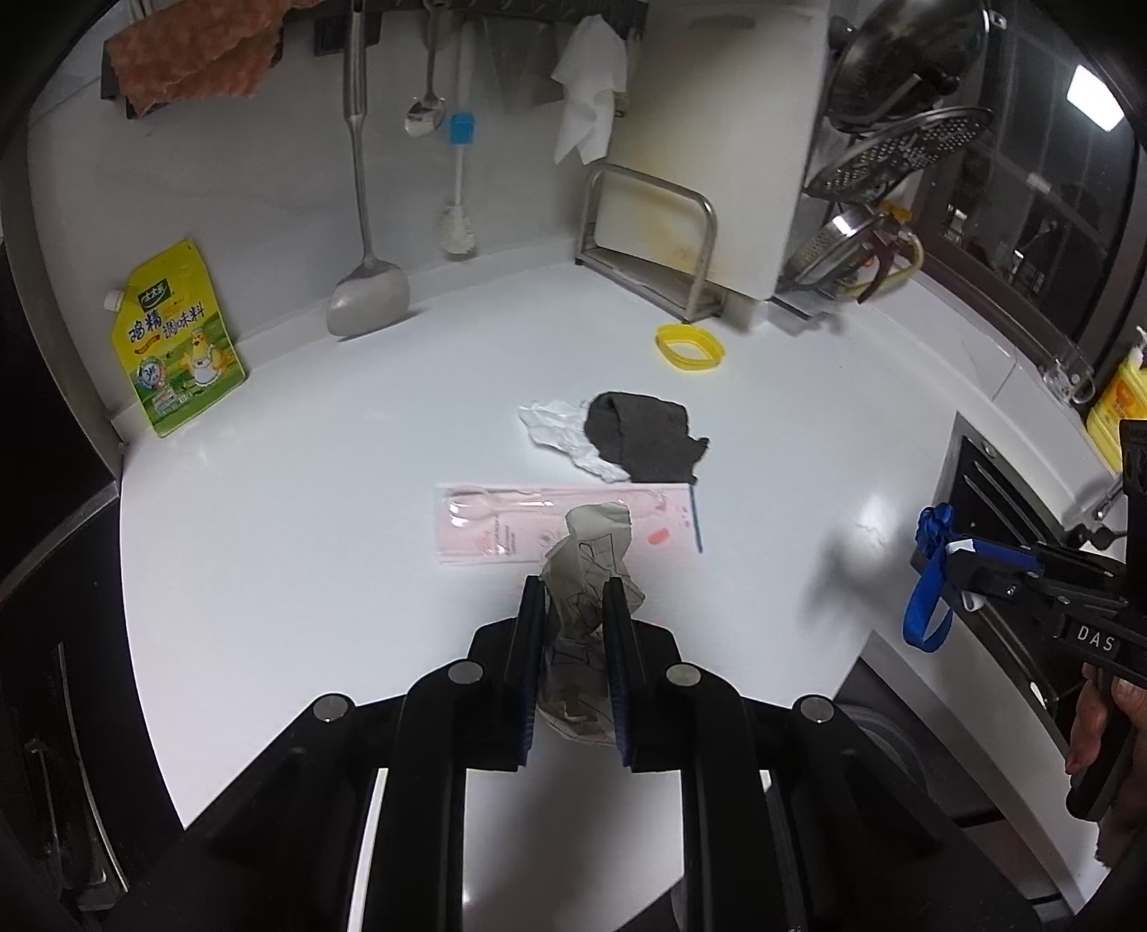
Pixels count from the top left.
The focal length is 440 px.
Question: Determine the physical width of the dark grey cloth. (in cm) Format: JSON
Answer: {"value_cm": 9.6}

Question: Looking at this photo, what's the depth of the white cutting board? (in cm) Format: JSON
Answer: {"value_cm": 37.0}

Question: Can you tell how far the dark grey cloth is from the camera? (in cm) Format: JSON
Answer: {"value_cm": 32.5}

